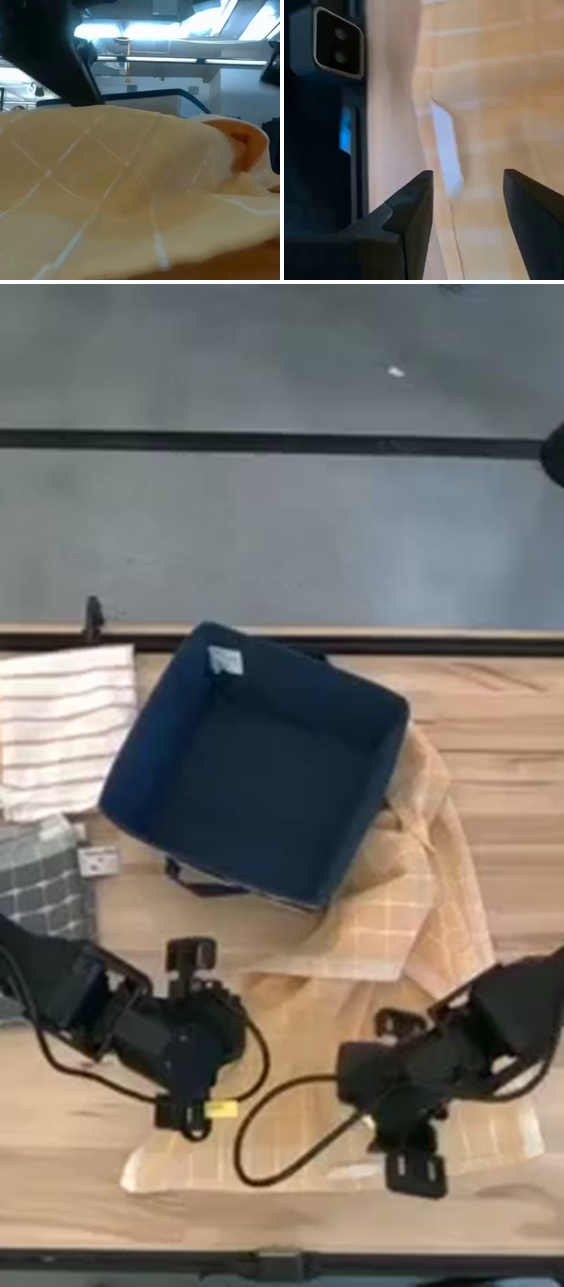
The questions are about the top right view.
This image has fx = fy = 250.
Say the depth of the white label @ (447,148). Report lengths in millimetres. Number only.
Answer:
180
